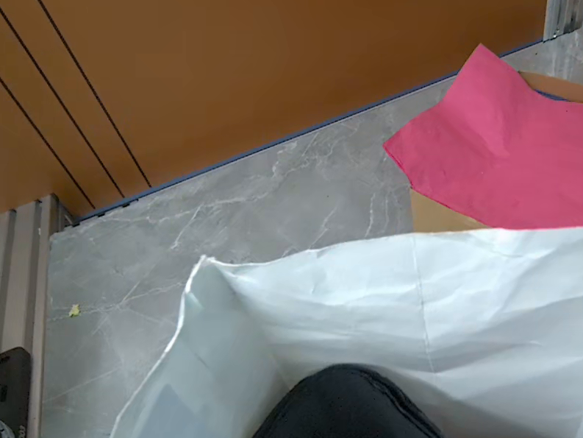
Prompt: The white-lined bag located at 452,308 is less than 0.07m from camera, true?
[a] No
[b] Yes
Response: a

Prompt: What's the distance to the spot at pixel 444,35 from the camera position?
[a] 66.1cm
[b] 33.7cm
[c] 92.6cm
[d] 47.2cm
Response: a

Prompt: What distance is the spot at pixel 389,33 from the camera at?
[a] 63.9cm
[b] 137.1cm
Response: a

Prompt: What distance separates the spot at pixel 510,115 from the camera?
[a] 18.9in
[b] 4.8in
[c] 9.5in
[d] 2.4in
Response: a

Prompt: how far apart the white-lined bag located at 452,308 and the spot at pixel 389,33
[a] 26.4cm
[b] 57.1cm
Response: b

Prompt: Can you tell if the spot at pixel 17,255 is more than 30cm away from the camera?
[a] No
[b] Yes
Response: b

